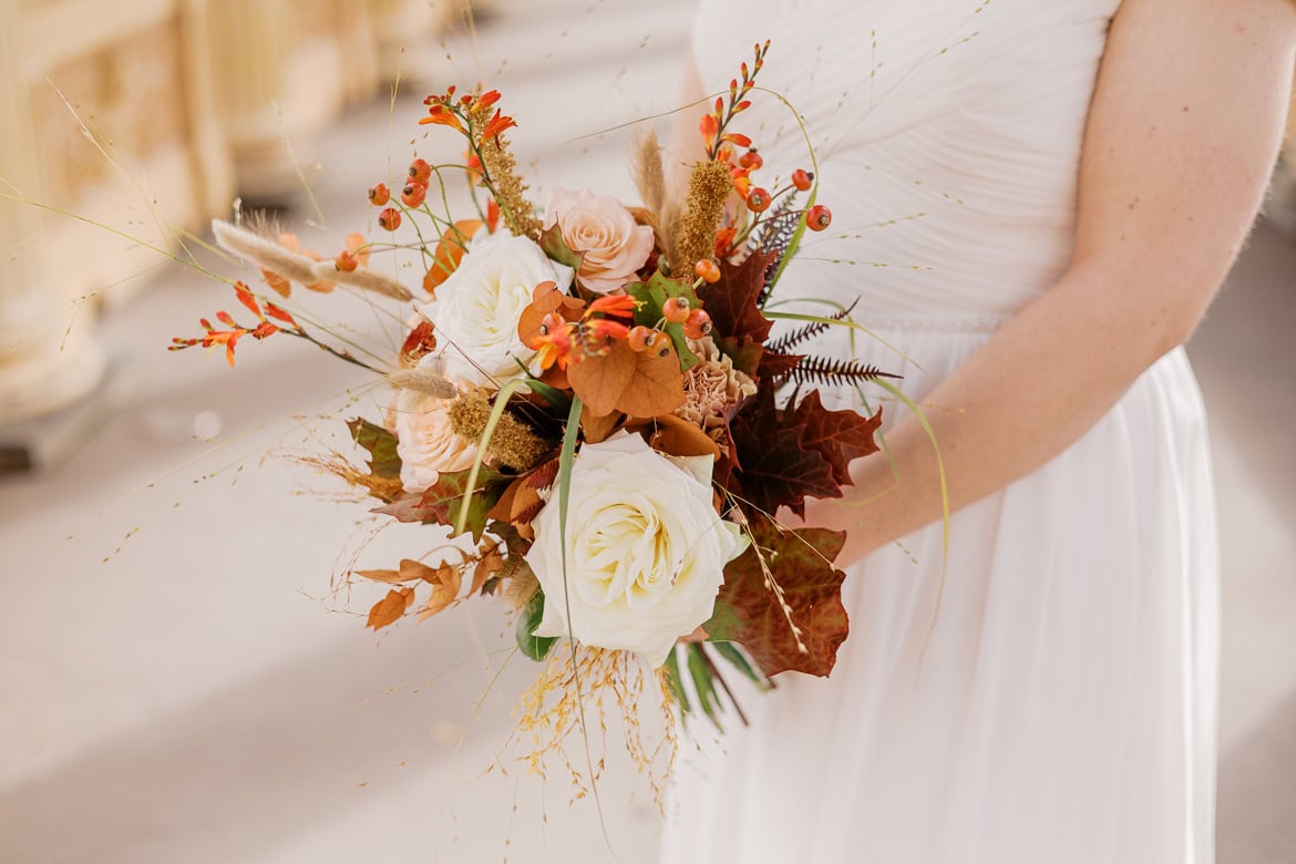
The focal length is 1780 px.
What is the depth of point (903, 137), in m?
1.078
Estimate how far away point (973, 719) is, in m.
1.111
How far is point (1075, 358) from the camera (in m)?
0.986
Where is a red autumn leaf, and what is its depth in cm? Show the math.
Location: (799, 593)
Edges: (777, 674), (791, 532)
Apparent size = sqrt((791 - 777)**2 + (674 - 532)**2) = 143 px
Physical size ~ 7.4 cm
Depth = focal length * physical size / apparent size = 1780 * 7.4 / 143 = 92.1 cm
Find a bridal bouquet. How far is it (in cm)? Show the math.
Location: (597, 411)
Edges: (411, 167), (800, 670)
Apparent size = sqrt((800 - 411)**2 + (670 - 167)**2) = 636 px
Physical size ~ 31.8 cm
Depth = focal length * physical size / apparent size = 1780 * 31.8 / 636 = 89.0 cm
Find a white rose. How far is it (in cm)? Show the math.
Location: (633, 549)
Edges: (602, 645), (664, 456)
Apparent size = sqrt((664 - 602)**2 + (645 - 456)**2) = 199 px
Physical size ~ 9.5 cm
Depth = focal length * physical size / apparent size = 1780 * 9.5 / 199 = 85.0 cm
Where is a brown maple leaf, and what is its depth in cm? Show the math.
Location: (777, 459)
Edges: (744, 403), (803, 513)
Apparent size = sqrt((803 - 744)**2 + (513 - 403)**2) = 125 px
Physical size ~ 6.6 cm
Depth = focal length * physical size / apparent size = 1780 * 6.6 / 125 = 94.0 cm
